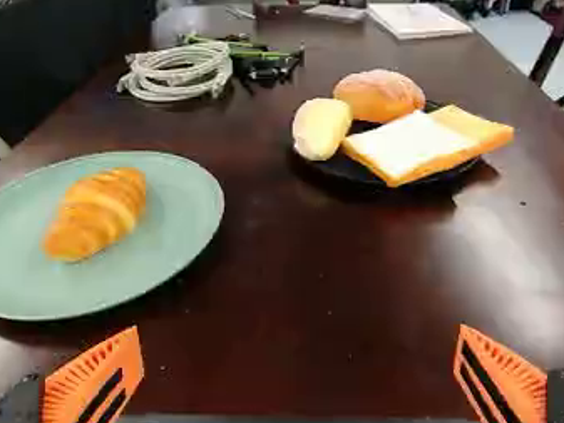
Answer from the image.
1. Which lateral direction should the white booklet be displaced in so that it is horizontally centred in the frame, the camera remaining stationary?
left
2. Would a finger opening of 13 cm be too small for the croissant?
no
3. Getting the croissant to the black plate at column 340, row 168 means moving it which way on screen, right or left?
right
4. quick depth q: does the black plate at column 340, row 168 need to go farther from the cam or closer to the cam to get to the white booklet?
farther
5. Moving the black plate at column 340, row 168 toward the white booklet: up or down, as seen in the picture?
up
